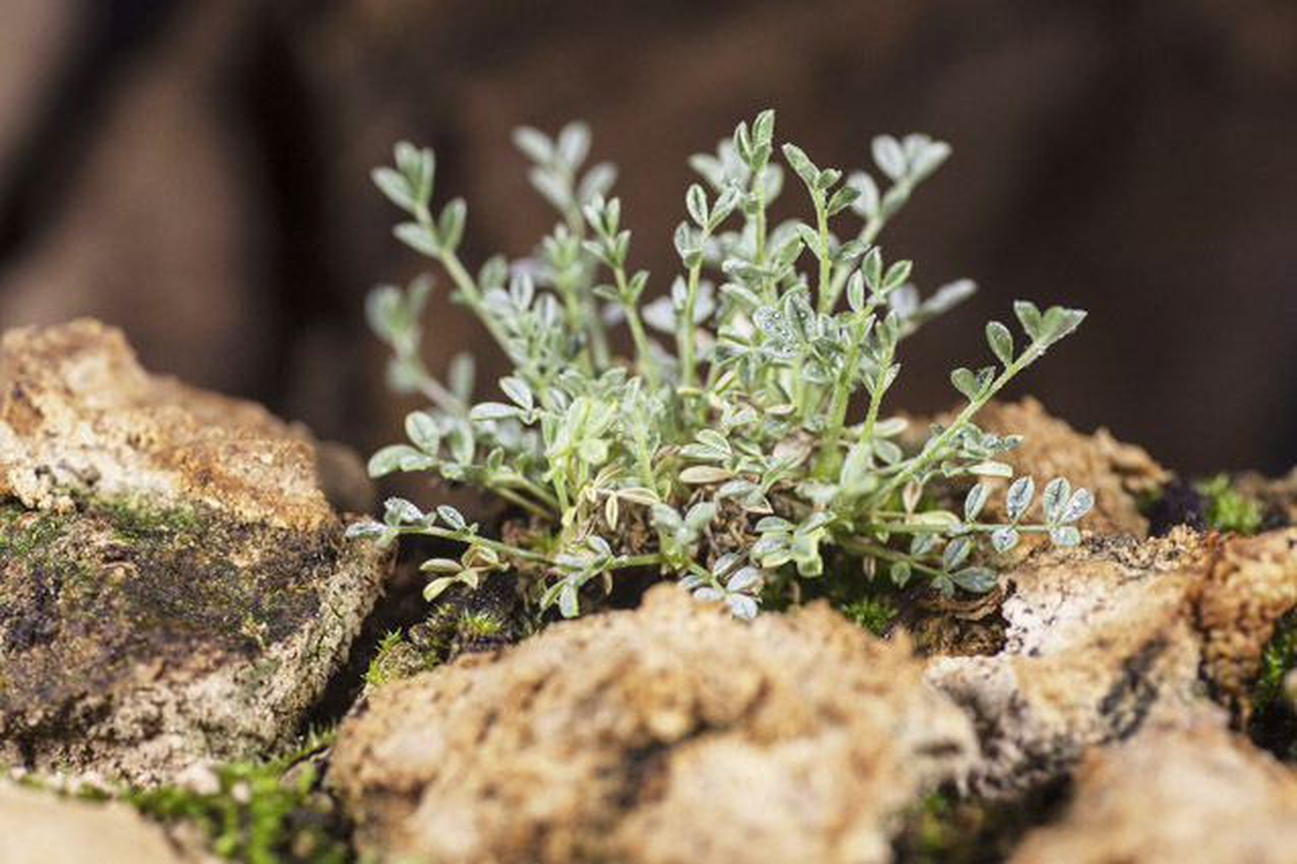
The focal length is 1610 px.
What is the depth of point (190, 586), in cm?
22.2
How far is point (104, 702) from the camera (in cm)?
21.1
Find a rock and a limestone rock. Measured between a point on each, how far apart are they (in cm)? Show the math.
Rock: at (1076, 464), depth ~ 25.5 cm
Limestone rock: at (1080, 657), depth ~ 20.4 cm
Difference in the image plane ~ 2.7 cm
Depth difference = 25.5 - 20.4 = 5.1 cm
Distance = sqrt(difference in the image plane**2 + depth difference**2) = sqrt(2.7**2 + 5.1**2) = 5.8 cm
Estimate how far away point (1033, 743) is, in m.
0.20
